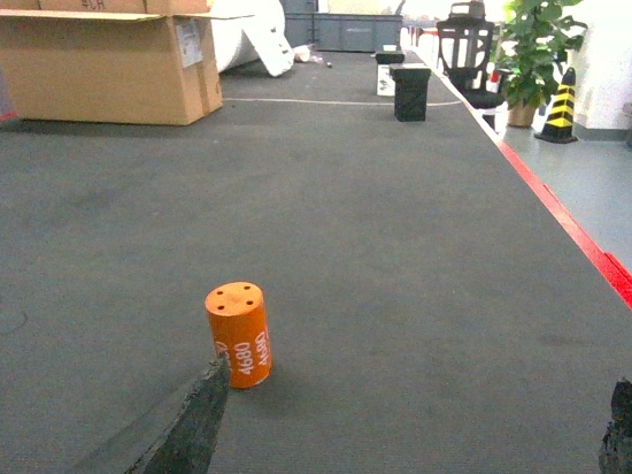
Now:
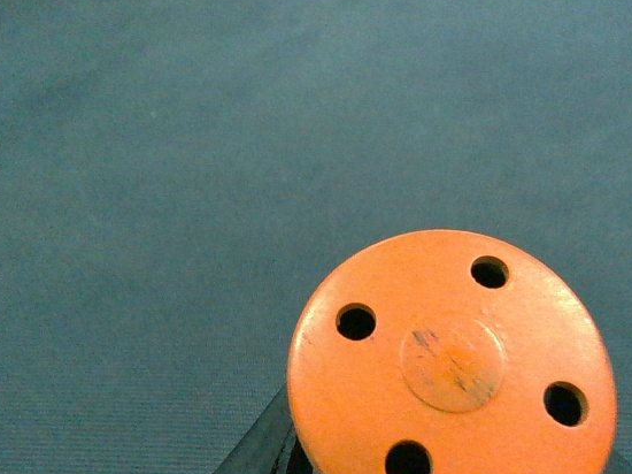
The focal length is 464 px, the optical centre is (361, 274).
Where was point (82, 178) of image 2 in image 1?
[105, 244]
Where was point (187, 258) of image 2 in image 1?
[167, 284]
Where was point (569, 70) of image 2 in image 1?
[424, 204]
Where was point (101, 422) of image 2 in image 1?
[109, 349]
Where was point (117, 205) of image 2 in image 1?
[127, 258]
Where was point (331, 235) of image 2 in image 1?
[253, 277]
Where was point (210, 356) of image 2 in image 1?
[173, 324]
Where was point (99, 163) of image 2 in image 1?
[117, 237]
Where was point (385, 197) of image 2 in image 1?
[289, 261]
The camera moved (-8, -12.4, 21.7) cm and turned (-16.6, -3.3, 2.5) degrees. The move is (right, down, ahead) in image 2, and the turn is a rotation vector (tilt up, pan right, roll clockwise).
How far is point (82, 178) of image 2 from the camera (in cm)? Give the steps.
Match in image 1: (105, 244)
Lens distortion: small
Corrected for the turn = (105, 244) rotated by (16.6, 3.3, -2.5) degrees = (121, 117)
Disparity in y = 117 - 178 = -61 px
Pixels from centre = 117 - 274 = -157 px
Depth = (focal length * move down - pixels from centre * move ahead) / disparity = (464 * (-12.4) - (-157) * 21.7) / (-61) = (-5753.6 - (-3406.9)) / (-61) = -2346.7 / (-61) = 38.5 cm
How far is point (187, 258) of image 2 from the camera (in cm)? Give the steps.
Match in image 1: (167, 284)
Lens distortion: small
Corrected for the turn = (167, 284) rotated by (16.6, 3.3, -2.5) degrees = (190, 156)
Disparity in y = 156 - 258 = -102 px
Pixels from centre = 156 - 274 = -118 px
Depth = (focal length * move down - pixels from centre * move ahead) / disparity = (464 * (-12.4) - (-118) * 21.7) / (-102) = (-5753.6 - (-2560.6)) / (-102) = -3193 / (-102) = 31.3 cm
